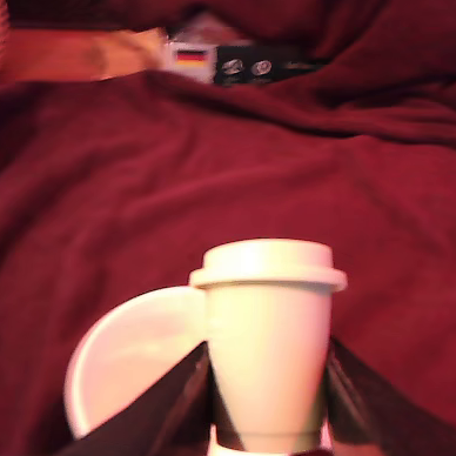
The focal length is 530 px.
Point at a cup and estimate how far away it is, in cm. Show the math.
Position in the image: (268, 287)
Edge pixels: (267, 240), (267, 451)
Apparent size = 451 − 240 = 211 px
True size ≈ 4.2 cm
Depth = focal length × true size / apparent size = 530 × 4.2 / 211 = 10.5 cm
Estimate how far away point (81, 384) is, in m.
0.180
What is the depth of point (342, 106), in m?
0.473
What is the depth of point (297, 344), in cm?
10.8
